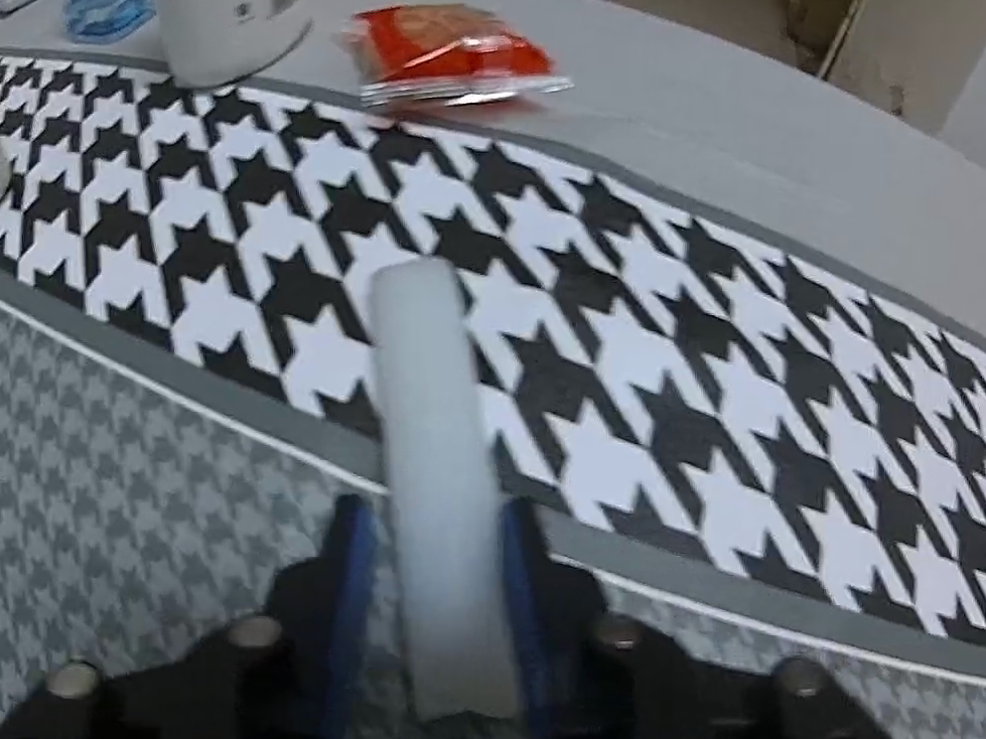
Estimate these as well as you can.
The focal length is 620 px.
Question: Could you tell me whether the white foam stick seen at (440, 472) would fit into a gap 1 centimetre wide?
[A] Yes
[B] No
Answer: [B] No

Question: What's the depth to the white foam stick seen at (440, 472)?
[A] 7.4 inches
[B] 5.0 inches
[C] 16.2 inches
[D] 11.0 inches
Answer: [B] 5.0 inches

